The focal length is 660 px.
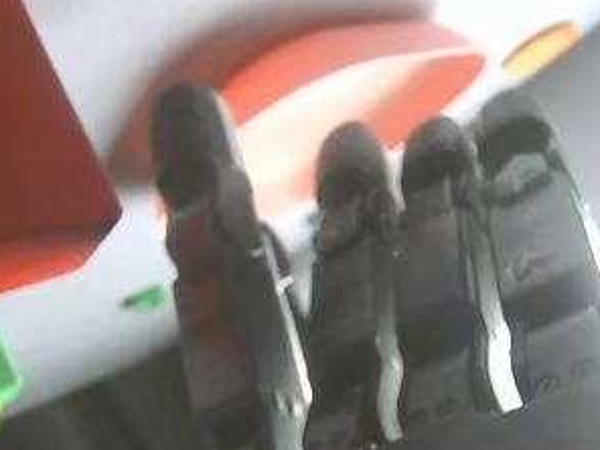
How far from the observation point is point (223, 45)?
0.699 ft

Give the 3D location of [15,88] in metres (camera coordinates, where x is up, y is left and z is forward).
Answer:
(0.022, 0.047, 0.117)

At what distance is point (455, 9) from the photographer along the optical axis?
274mm

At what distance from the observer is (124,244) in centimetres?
34.2

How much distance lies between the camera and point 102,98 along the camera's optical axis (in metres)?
0.21

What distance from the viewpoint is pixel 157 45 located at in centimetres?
19.4

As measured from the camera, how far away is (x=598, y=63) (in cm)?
41.5

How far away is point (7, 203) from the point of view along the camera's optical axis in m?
0.11

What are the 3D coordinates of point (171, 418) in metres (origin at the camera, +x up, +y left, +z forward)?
(-0.241, 0.162, 0.812)

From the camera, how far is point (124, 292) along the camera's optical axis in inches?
17.22

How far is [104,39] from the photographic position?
18.1 centimetres
